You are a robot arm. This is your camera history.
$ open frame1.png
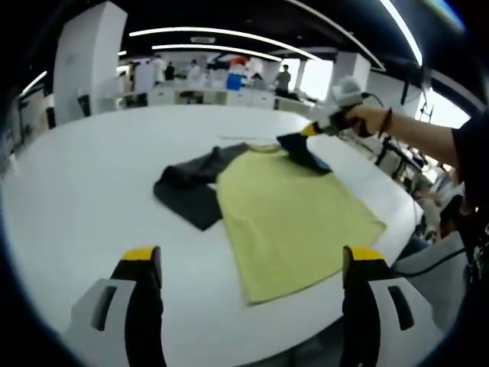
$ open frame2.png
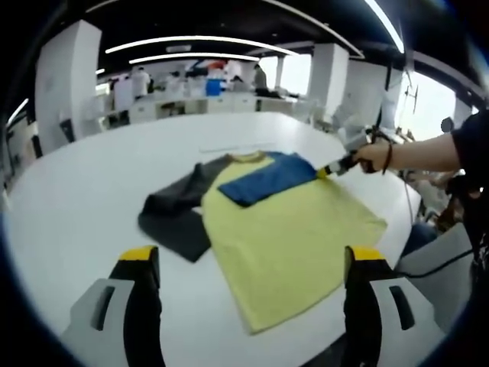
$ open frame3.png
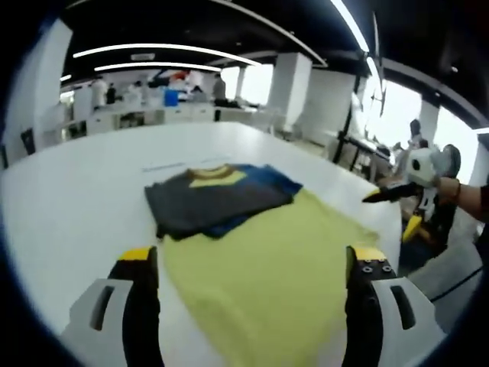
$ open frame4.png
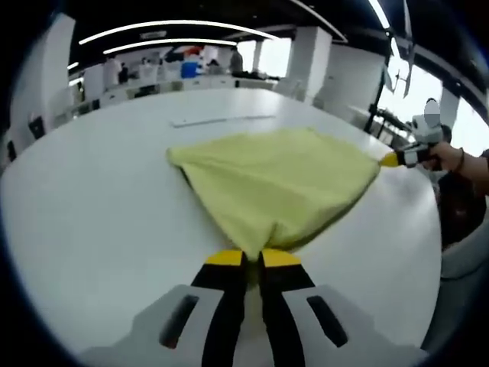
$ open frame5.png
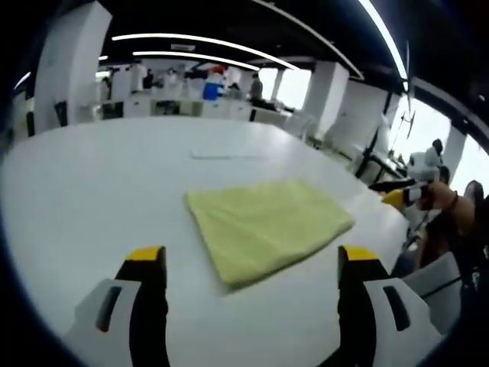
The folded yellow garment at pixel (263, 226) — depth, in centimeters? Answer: About 30.5 cm.
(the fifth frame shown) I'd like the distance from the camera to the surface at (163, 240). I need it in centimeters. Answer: About 22.4 cm.
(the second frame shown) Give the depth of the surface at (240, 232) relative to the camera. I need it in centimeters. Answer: About 26.6 cm.
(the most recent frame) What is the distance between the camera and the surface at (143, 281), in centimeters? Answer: About 5.8 cm.
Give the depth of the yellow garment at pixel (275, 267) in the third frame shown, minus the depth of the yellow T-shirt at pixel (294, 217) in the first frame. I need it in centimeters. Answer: -9.0 cm.
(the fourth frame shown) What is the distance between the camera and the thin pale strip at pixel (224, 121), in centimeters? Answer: About 38.0 cm.
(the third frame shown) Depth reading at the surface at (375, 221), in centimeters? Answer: About 33.1 cm.
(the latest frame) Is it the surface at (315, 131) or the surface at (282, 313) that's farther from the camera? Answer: The surface at (315, 131).
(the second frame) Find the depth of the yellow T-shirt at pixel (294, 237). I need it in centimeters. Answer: About 26.7 cm.
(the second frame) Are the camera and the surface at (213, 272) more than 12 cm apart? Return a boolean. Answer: True
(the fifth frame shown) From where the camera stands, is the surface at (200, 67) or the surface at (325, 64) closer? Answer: The surface at (325, 64).
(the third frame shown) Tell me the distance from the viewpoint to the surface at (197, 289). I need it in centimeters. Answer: About 15.4 cm.
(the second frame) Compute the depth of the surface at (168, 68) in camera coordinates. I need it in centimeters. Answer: About 457.1 cm.
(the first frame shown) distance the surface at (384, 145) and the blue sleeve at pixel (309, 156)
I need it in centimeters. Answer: About 76.6 cm.
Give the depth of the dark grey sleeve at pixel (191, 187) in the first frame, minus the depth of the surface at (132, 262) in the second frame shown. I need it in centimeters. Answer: 23.9 cm.
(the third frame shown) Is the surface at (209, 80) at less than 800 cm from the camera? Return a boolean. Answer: True
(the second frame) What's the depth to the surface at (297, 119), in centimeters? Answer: About 256.7 cm.
